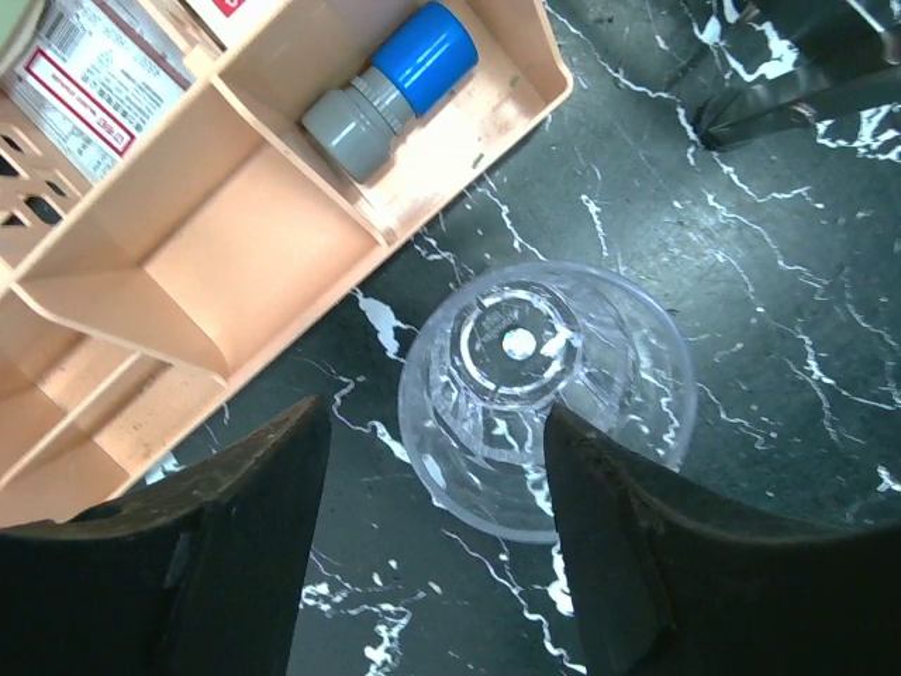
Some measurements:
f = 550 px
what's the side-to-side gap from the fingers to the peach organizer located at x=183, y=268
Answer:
4 in left.
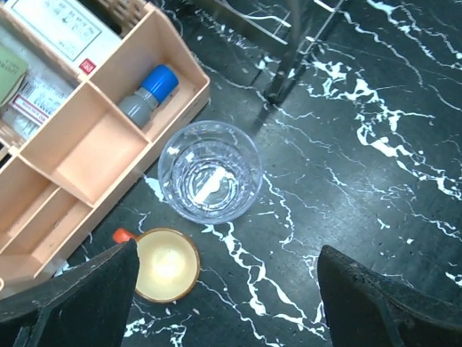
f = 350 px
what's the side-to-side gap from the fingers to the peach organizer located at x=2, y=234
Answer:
9 in left.
